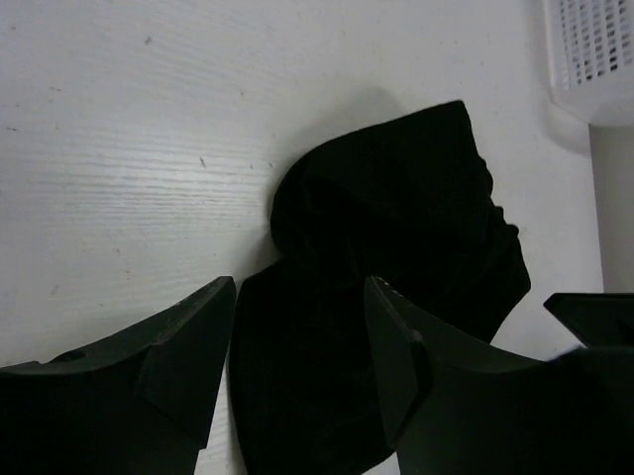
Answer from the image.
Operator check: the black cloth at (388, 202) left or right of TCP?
right
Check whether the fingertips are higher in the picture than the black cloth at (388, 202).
no
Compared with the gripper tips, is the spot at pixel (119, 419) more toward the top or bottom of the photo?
bottom
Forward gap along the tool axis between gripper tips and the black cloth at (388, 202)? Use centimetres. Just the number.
9.8
